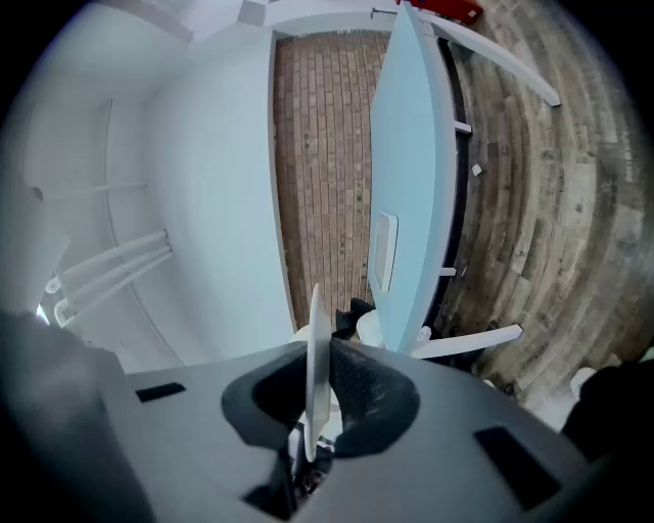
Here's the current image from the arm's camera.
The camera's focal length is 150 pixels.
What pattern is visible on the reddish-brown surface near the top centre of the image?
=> It has a pattern of narrow, elongated bricks arranged in parallel rows.
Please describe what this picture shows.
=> A fisheye view from a gripper shows a thin white object near its dark fingers, with a light blue panel, pale walls, a brick-patterned surface and wood-look flooring beyond.
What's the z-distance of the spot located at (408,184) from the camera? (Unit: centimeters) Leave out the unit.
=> 39.5
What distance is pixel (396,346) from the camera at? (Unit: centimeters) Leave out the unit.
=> 47.4
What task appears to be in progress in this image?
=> Possibly handling a thin white object
